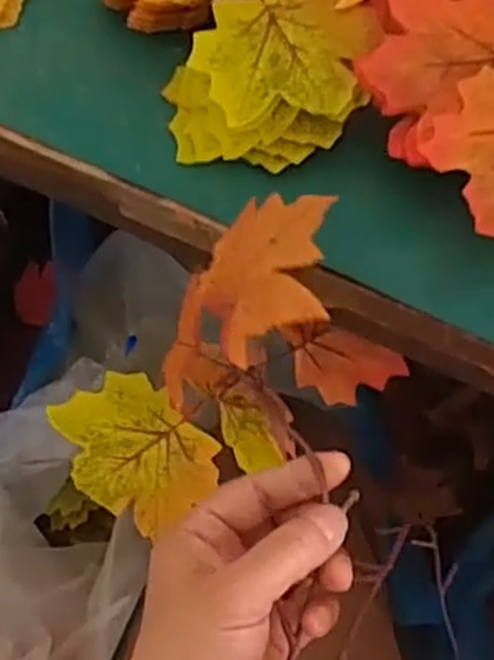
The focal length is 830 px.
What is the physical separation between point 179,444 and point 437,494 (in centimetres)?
44.2

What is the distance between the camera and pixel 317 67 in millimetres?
415

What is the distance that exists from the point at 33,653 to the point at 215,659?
1.290 ft

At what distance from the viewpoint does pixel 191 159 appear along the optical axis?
1.388ft

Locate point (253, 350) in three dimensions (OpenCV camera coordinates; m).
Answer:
(0.004, 0.013, 0.512)

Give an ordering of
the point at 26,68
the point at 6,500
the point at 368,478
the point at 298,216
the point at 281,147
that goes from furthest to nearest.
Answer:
the point at 368,478
the point at 6,500
the point at 26,68
the point at 281,147
the point at 298,216

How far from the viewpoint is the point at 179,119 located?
437mm

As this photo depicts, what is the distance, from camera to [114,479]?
422mm

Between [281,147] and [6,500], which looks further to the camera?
[6,500]

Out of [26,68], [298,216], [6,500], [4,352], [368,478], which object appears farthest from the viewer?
[4,352]

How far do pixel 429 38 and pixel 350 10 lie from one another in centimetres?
4.3

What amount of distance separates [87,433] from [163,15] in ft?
0.719

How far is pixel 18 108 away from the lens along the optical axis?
1.464ft

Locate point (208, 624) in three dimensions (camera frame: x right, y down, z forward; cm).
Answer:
(-1.5, 11.1, 30.1)

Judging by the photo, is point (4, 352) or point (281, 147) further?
point (4, 352)

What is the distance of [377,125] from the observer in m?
0.407

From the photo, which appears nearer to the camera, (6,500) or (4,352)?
(6,500)

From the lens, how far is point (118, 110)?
443mm

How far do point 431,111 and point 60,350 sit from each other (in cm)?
55.3

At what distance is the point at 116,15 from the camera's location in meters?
0.467

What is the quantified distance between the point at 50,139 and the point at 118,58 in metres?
0.060

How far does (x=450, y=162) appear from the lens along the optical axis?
15.08 inches

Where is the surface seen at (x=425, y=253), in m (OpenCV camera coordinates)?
(0.086, -0.036, 0.404)
